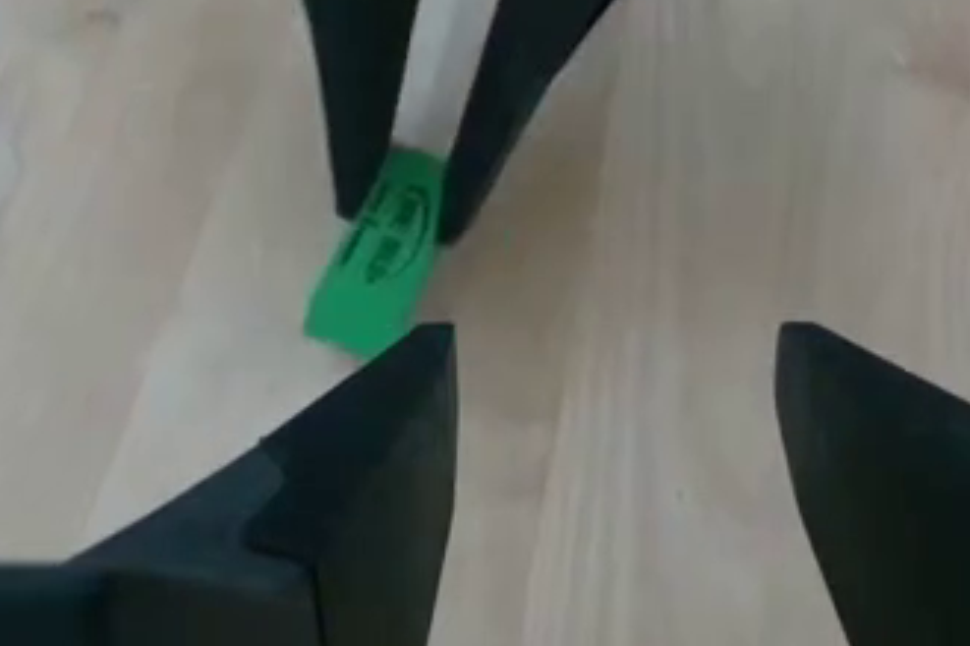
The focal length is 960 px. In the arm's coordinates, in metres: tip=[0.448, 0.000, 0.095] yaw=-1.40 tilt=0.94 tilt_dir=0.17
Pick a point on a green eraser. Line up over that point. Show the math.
Green eraser: at (372, 281)
Going straight down, the gripper lands at: (592, 572)
Gap right in the picture: about -0.045 m
Gap up in the picture: about 0.055 m
Picture right, in the arm's axes = (cos(yaw), sin(yaw)) = (cos(-1.40), sin(-1.40)) = (0.170, -0.985)
Picture up, in the arm's axes = (-sin(yaw), cos(yaw)) = (0.985, 0.170)
Move = gap right * picture right + gap up * picture up = -0.045 * (0.170, -0.985) + 0.055 * (0.985, 0.170) = (0.047, 0.054) m
New position = tip + move = (0.448, 0.000) + (0.047, 0.054) = (0.495, 0.054) m
Distance to move = sqrt(0.047^2 + 0.054^2) = 0.072 m
Lined up to begin with (within 0.02 m)? 0.072 >= 0.02, so no
